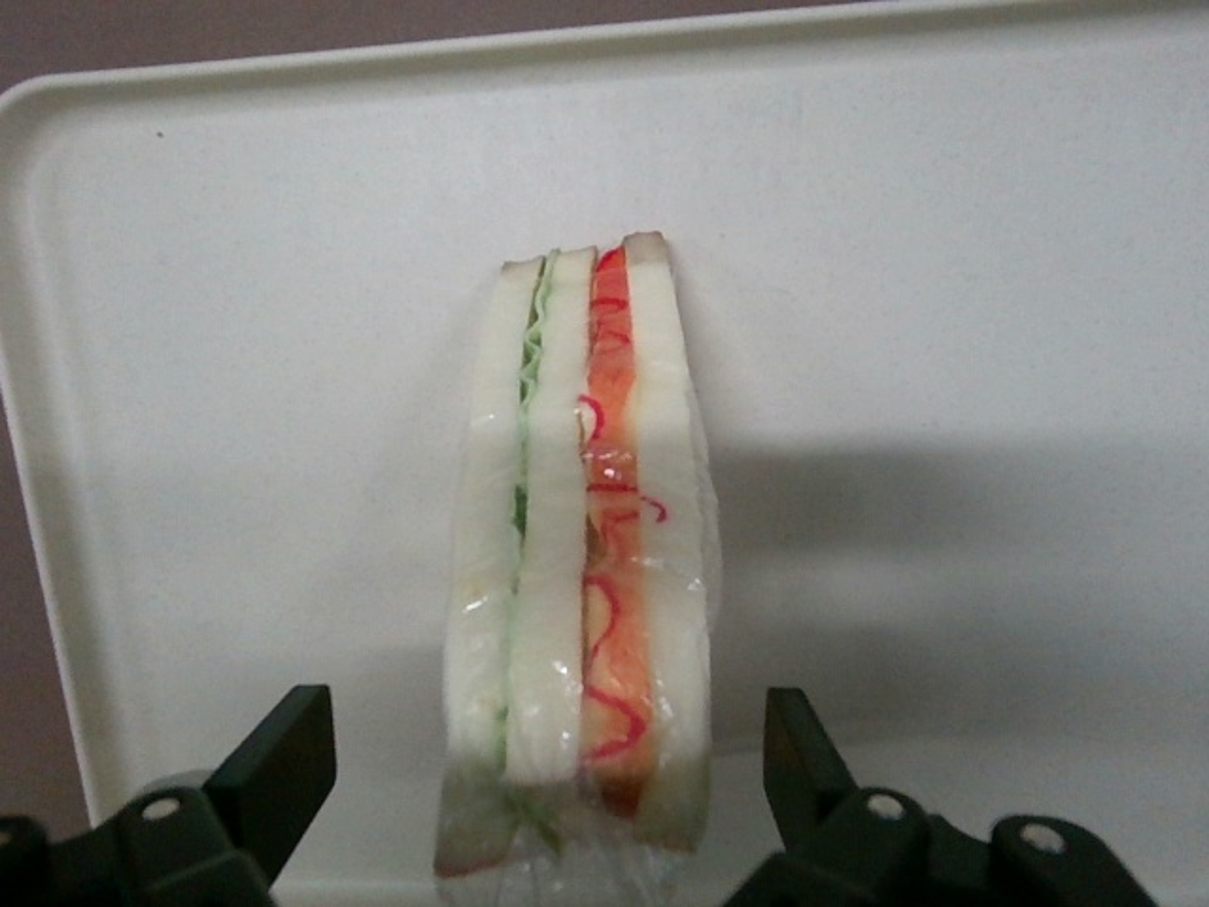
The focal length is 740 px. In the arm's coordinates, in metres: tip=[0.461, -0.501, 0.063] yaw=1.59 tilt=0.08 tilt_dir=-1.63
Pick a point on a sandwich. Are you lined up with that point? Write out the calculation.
Sandwich: pixel (577, 567)
Going straight down, the gripper lands at: (555, 698)
Error right in the image ≈ 0.009 m
Error up in the image ≈ 0.038 m
Image right, in the arm's axes = (cos(yaw), sin(yaw)) = (cos(1.59), sin(1.59)) = (-0.019, 1.000)
Image up, in the arm's axes = (-sin(yaw), cos(yaw)) = (-1.000, -0.019)
Move = error right * image right + error up * image up = 0.009 * (-0.019, 1.000) + 0.038 * (-1.000, -0.019) = (-0.038, 0.008) m
Goal = tip + move = (0.461, -0.501) + (-0.038, 0.008) = (0.423, -0.493) m
Length of the move = sqrt((-0.038)^2 + 0.008^2) = 0.039 m
Lined up (within 0.02 m)? 0.039 >= 0.02, so no
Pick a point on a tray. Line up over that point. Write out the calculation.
Tray: pixel (983, 284)
Going straight down, the gripper lands at: (555, 698)
Error right in the image ≈ 0.110 m
Error up in the image ≈ 0.093 m
Image right, in the arm's axes = (cos(yaw), sin(yaw)) = (cos(1.59), sin(1.59)) = (-0.019, 1.000)
Image up, in the arm's axes = (-sin(yaw), cos(yaw)) = (-1.000, -0.019)
Move = error right * image right + error up * image up = 0.110 * (-0.019, 1.000) + 0.093 * (-1.000, -0.019) = (-0.095, 0.108) m
Goal = tip + move = (0.461, -0.501) + (-0.095, 0.108) = (0.366, -0.393) m
Length of the move = sqrt((-0.095)^2 + 0.108^2) = 0.144 m
Lined up before moving (within 0.02 m)? 0.144 >= 0.02, so no
